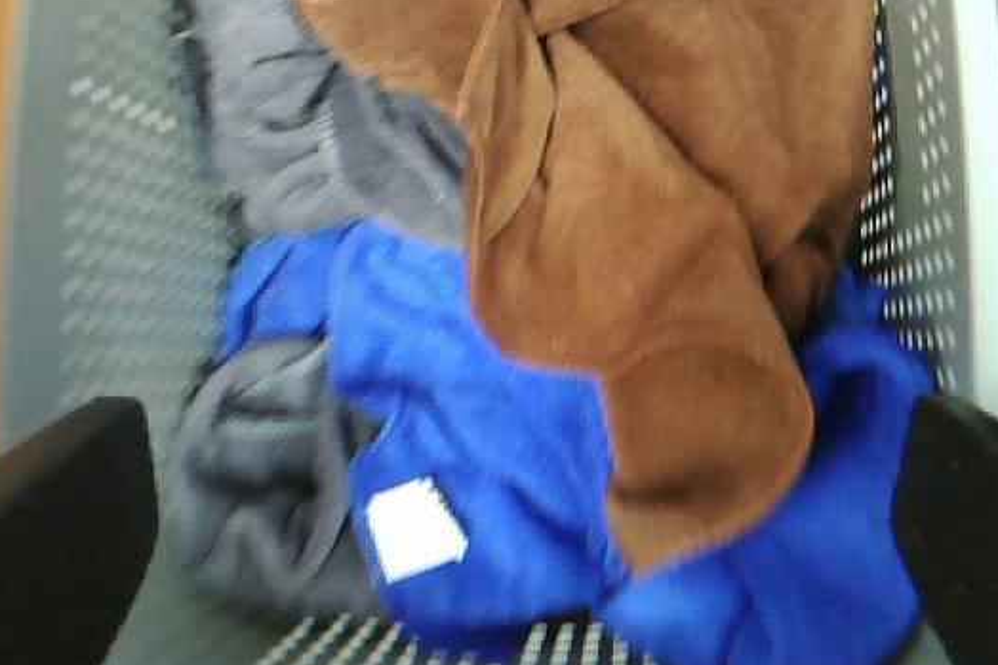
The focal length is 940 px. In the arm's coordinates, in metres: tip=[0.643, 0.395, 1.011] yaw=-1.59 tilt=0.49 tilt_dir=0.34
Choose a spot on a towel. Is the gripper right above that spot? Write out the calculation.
Towel: pixel (665, 183)
Spot straight below the gripper: (616, 373)
Error right in the picture ≈ 0.015 m
Error up in the picture ≈ 0.060 m
Picture right, in the arm's axes = (cos(yaw), sin(yaw)) = (cos(-1.59), sin(-1.59)) = (-0.019, -1.000)
Picture up, in the arm's axes = (-sin(yaw), cos(yaw)) = (1.000, -0.019)
Move = error right · picture right + error up · picture up = 0.015 · (-0.019, -1.000) + 0.060 · (1.000, -0.019) = (0.060, -0.016) m
Target = tip + move = (0.643, 0.395) + (0.060, -0.016) = (0.703, 0.379) m
Distance to move = √(0.060² + (-0.016)²) = 0.062 m
Lined up (within 0.02 m)? 0.062 ≥ 0.02, so no
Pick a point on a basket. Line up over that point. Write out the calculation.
Basket: pixel (968, 183)
Spot straight below the gripper: (616, 373)
Error right in the picture ≈ 0.089 m
Error up in the picture ≈ 0.052 m
Picture right, in the arm's axes = (cos(yaw), sin(yaw)) = (cos(-1.59), sin(-1.59)) = (-0.019, -1.000)
Picture up, in the arm's axes = (-sin(yaw), cos(yaw)) = (1.000, -0.019)
Move = error right · picture right + error up · picture up = 0.089 · (-0.019, -1.000) + 0.052 · (1.000, -0.019) = (0.050, -0.090) m
Target = tip + move = (0.643, 0.395) + (0.050, -0.090) = (0.693, 0.305) m
Distance to move = √(0.050² + (-0.090)²) = 0.103 m
Lined up already (within 0.02 m)? 0.103 ≥ 0.02, so no
